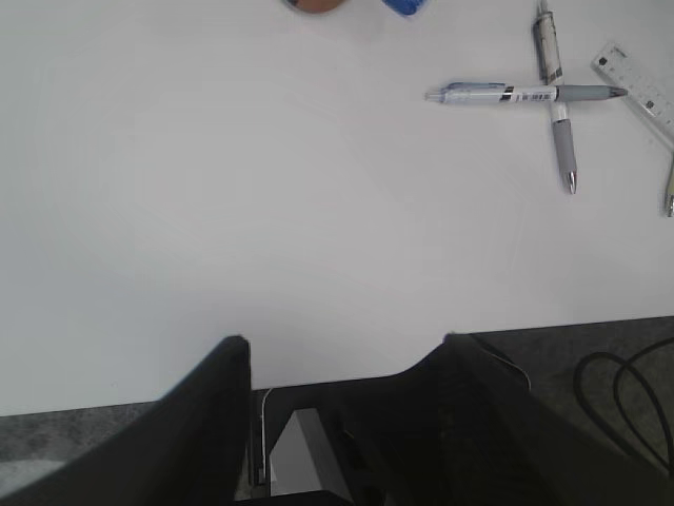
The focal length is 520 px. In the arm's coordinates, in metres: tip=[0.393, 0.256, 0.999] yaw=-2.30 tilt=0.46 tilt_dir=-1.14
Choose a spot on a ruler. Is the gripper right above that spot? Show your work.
Ruler: at (637, 94)
Spot straight below the gripper: (276, 301)
Gap right in the picture ≈ 0.281 m
Gap up in the picture ≈ 0.160 m
Picture right, in the arm's axes = (cos(yaw), sin(yaw)) = (cos(-2.30), sin(-2.30)) = (-0.666, -0.746)
Picture up, in the arm's axes = (-sin(yaw), cos(yaw)) = (0.746, -0.666)
Move = gap right × picture right + gap up × picture up = 0.281 × (-0.666, -0.746) + 0.160 × (0.746, -0.666) = (-0.068, -0.316) m
New position = tip + move = (0.393, 0.256) + (-0.068, -0.316) = (0.325, -0.060) m
Length of the move = √((-0.068)² + (-0.316)²) = 0.323 m
Lined up (within 0.02 m)? 0.323 ≥ 0.02, so no
